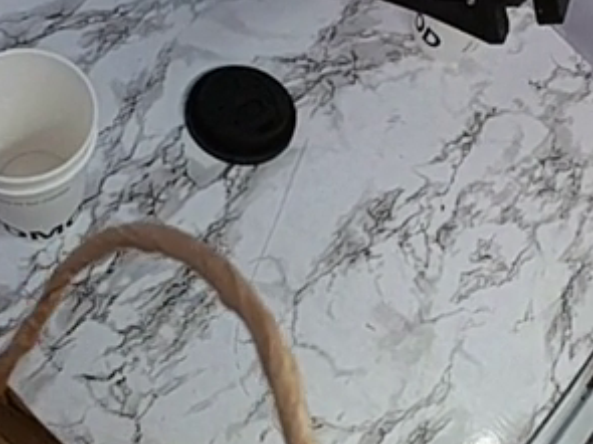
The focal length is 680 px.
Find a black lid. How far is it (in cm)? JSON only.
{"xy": [238, 113], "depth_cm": 52.5}
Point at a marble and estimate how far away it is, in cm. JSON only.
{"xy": [461, 213], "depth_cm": 55.1}
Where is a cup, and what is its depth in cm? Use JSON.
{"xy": [23, 107], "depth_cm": 39.0}
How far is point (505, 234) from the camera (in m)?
0.554
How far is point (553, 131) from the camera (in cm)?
63.2
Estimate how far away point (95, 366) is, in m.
0.410
